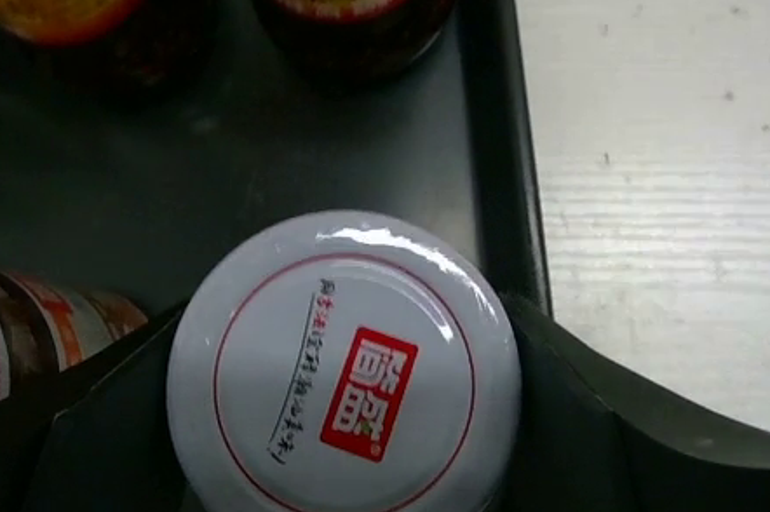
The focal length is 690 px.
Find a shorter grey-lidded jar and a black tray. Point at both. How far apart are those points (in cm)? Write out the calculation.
Shorter grey-lidded jar: at (345, 384), depth ≈ 10.7 cm
Black tray: at (20, 175), depth ≈ 23.4 cm
Offset across the image ≈ 12.5 cm
Depth offset = 23.4 − 10.7 = 12.7 cm
Straight-line distance = √(offset across the image² + depth offset²) = √(12.5² + 12.7²) = 17.8 cm
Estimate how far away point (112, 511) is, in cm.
9.5
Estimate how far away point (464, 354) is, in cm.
10.9
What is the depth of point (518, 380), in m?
0.112
